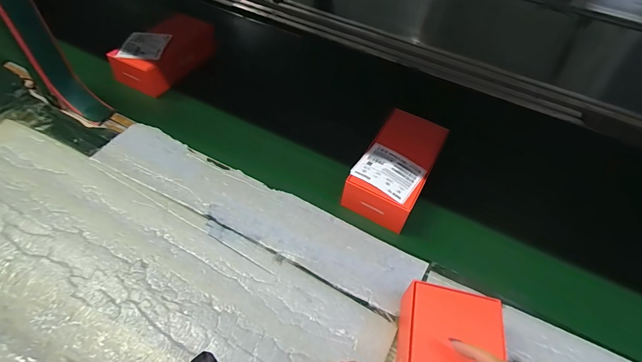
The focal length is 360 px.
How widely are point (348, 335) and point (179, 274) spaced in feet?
0.68

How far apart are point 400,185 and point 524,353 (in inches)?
9.05

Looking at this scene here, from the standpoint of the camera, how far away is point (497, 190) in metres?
0.86

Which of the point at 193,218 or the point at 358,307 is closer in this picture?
the point at 358,307

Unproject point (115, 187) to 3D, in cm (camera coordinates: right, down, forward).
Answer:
(-27.9, 0.9, 48.4)

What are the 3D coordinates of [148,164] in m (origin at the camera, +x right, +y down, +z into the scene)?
(-0.251, -0.023, 0.520)

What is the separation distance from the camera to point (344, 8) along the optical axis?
1.35m

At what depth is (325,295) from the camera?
41.7 cm

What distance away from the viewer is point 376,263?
1.461ft

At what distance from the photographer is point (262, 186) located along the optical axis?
0.51 m

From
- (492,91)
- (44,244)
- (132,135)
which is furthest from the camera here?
(492,91)

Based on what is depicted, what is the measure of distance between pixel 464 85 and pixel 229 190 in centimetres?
56.0

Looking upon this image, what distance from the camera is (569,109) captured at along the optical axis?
0.69m

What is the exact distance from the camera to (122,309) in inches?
15.34

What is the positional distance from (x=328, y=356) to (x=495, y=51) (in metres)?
1.04

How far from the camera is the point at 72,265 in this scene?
1.354 ft

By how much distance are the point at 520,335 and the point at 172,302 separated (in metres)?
0.39

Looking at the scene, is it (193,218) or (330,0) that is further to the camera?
(330,0)

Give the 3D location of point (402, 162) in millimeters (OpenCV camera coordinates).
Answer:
(112, -26, 491)

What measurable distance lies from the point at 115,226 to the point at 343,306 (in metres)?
0.30

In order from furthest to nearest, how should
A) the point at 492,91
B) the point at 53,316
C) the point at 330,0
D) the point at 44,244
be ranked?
the point at 330,0, the point at 492,91, the point at 44,244, the point at 53,316

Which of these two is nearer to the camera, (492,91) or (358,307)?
(358,307)

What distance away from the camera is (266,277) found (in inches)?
16.82
